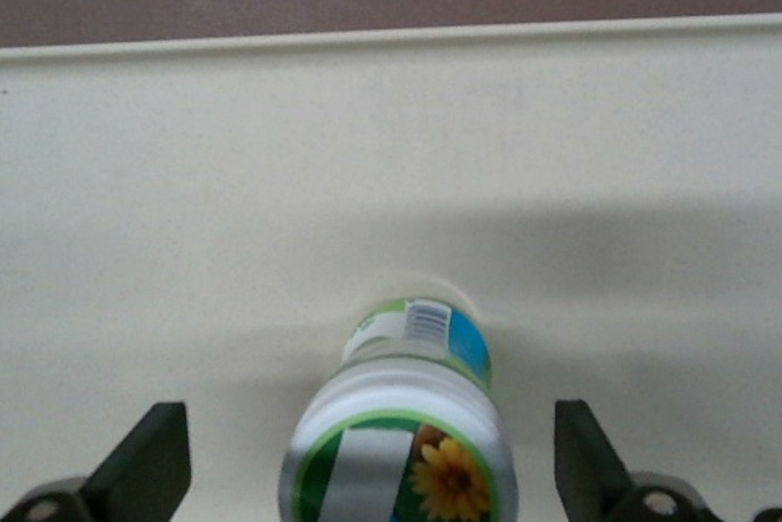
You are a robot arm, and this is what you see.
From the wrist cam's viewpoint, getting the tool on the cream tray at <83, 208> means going up.
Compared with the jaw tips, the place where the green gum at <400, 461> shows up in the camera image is lower.
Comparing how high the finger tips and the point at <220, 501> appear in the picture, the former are higher.
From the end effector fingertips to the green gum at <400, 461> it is 21 mm.
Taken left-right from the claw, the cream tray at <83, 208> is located 110 mm left.
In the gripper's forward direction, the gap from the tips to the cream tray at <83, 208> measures 73 mm.
